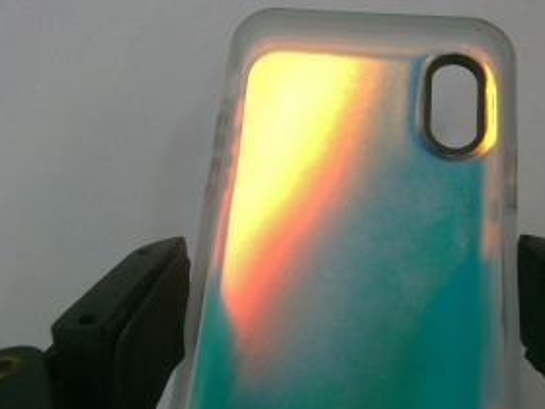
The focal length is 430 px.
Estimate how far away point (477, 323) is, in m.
0.08
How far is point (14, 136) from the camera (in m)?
0.16
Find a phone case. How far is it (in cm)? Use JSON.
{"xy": [346, 370], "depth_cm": 8.2}
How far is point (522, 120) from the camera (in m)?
0.15
